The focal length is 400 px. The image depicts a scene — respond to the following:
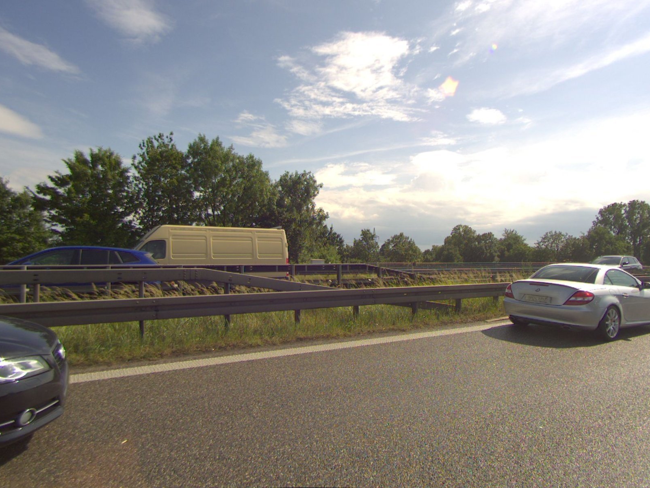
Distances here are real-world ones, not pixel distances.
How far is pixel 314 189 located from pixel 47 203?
2006cm

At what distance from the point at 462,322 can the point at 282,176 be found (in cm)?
2860

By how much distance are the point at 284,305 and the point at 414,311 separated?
293 cm

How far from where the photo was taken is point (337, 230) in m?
74.8

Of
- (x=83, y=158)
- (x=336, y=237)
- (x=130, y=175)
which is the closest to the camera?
(x=83, y=158)

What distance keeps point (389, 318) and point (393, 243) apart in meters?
69.4

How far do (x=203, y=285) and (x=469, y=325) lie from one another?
529cm

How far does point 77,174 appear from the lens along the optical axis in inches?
1018

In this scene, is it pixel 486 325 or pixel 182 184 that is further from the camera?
pixel 182 184

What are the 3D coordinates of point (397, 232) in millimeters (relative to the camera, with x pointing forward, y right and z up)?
(78949, 14128, 2208)

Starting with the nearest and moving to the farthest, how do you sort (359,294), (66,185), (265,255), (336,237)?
(359,294)
(265,255)
(66,185)
(336,237)

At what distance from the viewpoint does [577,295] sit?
6814 millimetres

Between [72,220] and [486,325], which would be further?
[72,220]

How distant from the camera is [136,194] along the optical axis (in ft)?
91.6

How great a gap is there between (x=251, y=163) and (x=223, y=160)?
7.29ft

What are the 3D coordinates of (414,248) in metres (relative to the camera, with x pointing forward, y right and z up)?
(77.19, 17.19, -0.83)

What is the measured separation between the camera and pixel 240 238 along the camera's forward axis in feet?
49.8

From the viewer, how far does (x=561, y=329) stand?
745cm

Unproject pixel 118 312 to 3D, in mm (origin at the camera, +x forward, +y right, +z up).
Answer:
(5412, -2841, -904)

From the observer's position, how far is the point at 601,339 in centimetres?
685

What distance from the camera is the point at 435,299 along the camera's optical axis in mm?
8992

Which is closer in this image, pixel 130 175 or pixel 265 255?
pixel 265 255

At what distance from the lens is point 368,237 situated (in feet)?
257
